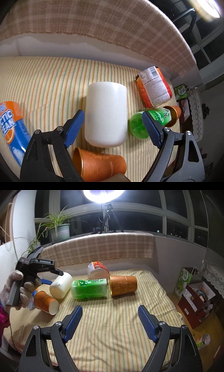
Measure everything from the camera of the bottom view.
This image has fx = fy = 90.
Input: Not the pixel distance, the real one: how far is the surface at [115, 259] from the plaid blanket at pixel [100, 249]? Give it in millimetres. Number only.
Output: 89
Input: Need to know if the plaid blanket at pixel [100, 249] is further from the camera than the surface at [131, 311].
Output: yes
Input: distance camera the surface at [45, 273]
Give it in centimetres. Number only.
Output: 43
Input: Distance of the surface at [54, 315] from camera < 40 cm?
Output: yes
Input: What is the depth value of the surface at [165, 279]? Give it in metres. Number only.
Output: 0.51
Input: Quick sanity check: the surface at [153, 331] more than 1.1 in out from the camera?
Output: yes
